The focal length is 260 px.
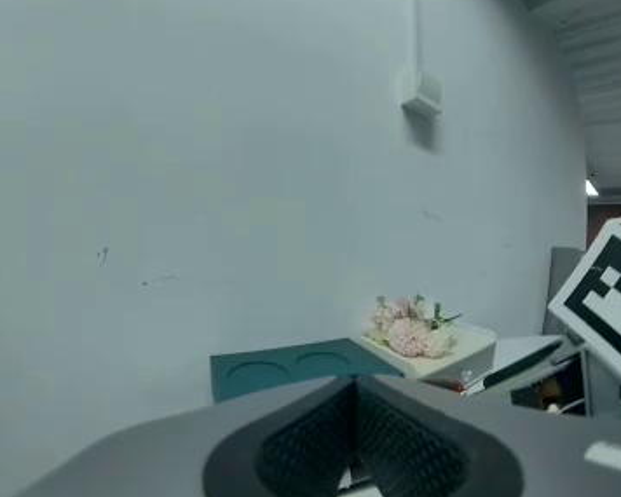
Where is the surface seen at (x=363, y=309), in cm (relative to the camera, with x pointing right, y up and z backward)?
(9.6, -11.3, -47.0)

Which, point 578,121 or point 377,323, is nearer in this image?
point 377,323

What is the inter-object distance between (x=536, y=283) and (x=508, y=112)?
69.6 cm

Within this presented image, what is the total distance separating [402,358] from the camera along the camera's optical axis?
354mm

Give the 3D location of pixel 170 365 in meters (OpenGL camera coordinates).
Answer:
(-0.200, -0.160, -0.341)

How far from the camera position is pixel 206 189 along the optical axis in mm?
356

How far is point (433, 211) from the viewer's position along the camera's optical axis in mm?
536

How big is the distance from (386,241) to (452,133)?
348 millimetres

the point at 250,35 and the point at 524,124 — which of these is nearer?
the point at 250,35

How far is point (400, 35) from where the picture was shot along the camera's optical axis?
18.80 inches

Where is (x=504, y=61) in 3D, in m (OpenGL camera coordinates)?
(0.688, 0.711, -0.688)

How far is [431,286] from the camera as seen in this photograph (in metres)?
0.55

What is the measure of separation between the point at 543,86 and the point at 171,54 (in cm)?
153.3

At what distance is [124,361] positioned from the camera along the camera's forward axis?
0.31m

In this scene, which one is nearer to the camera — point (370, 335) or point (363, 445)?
point (363, 445)

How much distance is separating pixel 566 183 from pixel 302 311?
1.58m

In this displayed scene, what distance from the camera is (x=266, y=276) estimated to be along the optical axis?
0.40 meters

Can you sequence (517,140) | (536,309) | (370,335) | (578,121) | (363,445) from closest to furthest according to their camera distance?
(363,445) → (370,335) → (517,140) → (536,309) → (578,121)

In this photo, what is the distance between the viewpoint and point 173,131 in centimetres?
33.2

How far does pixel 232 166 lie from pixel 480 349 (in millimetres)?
495

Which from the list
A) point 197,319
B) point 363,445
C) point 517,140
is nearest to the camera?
point 363,445

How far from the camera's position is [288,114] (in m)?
0.40
